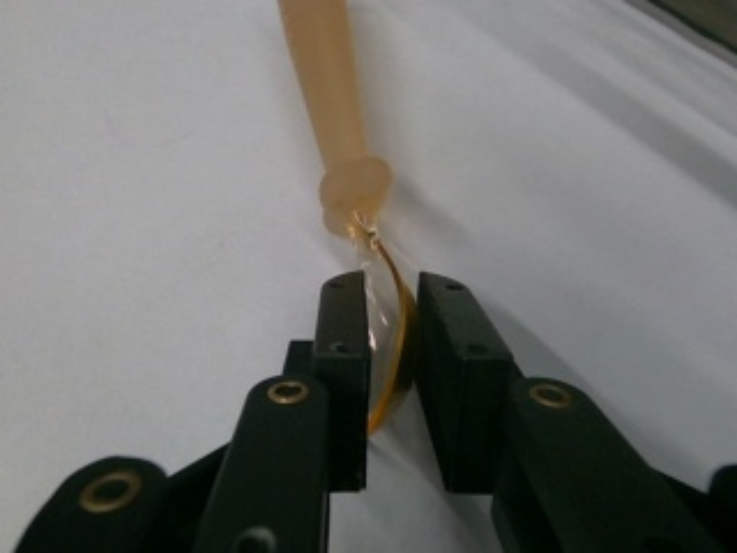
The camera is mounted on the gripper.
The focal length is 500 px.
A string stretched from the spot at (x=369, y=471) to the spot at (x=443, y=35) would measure 11.5 cm.
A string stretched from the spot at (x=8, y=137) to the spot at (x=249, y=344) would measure 11.0 cm.
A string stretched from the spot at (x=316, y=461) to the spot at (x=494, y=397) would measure 2.8 cm.
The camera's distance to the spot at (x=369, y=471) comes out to 10.3 cm.
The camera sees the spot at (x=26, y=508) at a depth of 10.8 cm.
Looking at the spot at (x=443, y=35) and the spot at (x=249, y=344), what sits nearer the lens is the spot at (x=249, y=344).
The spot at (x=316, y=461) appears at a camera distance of 5.5 cm.
